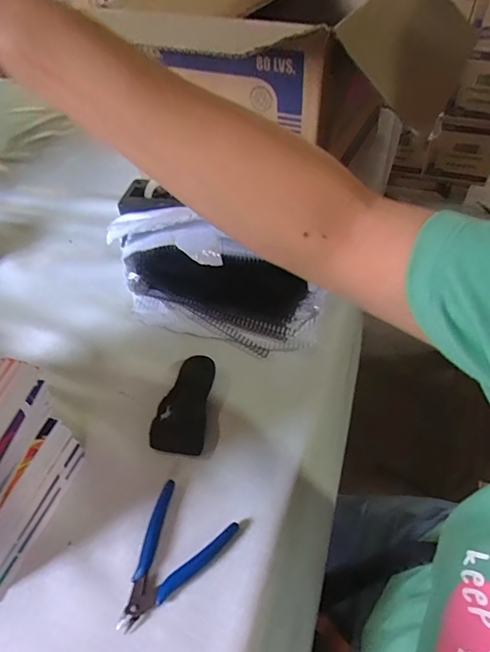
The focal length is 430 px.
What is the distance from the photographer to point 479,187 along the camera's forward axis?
2.094 m

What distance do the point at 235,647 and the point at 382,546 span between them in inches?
9.08

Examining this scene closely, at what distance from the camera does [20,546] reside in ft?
1.329

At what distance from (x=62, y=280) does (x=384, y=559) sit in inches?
23.24

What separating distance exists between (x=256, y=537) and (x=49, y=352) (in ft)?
1.201

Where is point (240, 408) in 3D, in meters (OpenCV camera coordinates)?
(-0.005, 0.095, 0.492)

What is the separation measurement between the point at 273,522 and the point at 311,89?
0.493 m

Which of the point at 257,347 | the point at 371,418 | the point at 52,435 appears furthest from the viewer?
the point at 371,418

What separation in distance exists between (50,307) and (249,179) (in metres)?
0.483

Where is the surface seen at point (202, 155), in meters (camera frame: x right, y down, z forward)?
(-0.024, -0.098, 0.245)

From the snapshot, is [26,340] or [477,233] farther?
[26,340]

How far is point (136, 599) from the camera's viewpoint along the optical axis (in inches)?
14.67

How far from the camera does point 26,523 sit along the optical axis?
0.409 metres

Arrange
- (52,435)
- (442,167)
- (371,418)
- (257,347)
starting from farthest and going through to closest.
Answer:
1. (442,167)
2. (371,418)
3. (257,347)
4. (52,435)

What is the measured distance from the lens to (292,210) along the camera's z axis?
0.838 ft

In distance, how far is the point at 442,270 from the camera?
0.712ft

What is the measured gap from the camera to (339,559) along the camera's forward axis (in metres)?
0.529

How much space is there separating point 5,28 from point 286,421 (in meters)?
0.404

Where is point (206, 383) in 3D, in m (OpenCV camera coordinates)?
(-0.046, 0.069, 0.508)

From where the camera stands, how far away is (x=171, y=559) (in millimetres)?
395

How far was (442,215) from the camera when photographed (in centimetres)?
22.8

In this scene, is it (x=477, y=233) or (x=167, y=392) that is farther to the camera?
(x=167, y=392)

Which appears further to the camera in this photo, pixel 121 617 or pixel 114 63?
pixel 121 617
